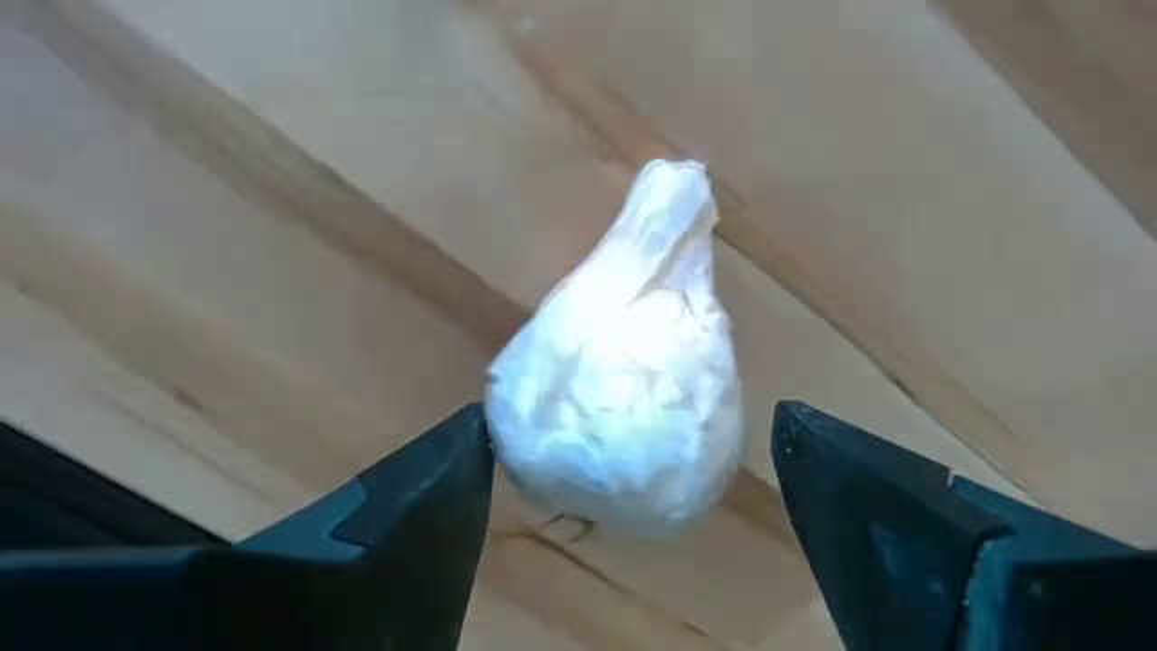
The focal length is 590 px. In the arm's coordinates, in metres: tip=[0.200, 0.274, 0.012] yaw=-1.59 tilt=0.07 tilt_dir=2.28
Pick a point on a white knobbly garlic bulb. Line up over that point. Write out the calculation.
White knobbly garlic bulb: pixel (611, 389)
Spot straight below the gripper: (647, 427)
Gap right in the image ≈ -0.007 m
Gap up in the image ≈ 0.016 m
Image right, in the arm's axes = (cos(yaw), sin(yaw)) = (cos(-1.59), sin(-1.59)) = (-0.019, -1.000)
Image up, in the arm's axes = (-sin(yaw), cos(yaw)) = (1.000, -0.019)
Move = gap right × image right + gap up × image up = -0.007 × (-0.019, -1.000) + 0.016 × (1.000, -0.019) = (0.016, 0.007) m
Goal = tip + move = (0.200, 0.274) + (0.016, 0.007) = (0.216, 0.281) m
Length of the move = √(0.016² + 0.007²) = 0.017 m
Lined up to begin with (within 0.02 m)? 0.017 < 0.02, so yes
